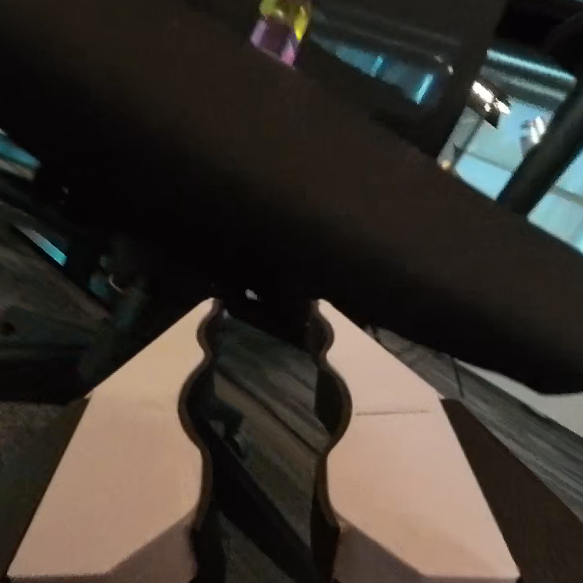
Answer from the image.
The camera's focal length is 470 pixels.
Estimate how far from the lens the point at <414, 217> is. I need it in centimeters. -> 18.6 cm
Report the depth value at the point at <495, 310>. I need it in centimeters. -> 19.6 cm
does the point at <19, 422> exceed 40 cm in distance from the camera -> Yes
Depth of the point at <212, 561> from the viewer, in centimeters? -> 54.7 cm
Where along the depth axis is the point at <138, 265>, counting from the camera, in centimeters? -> 34.3 cm
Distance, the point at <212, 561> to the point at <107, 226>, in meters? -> 0.436 m
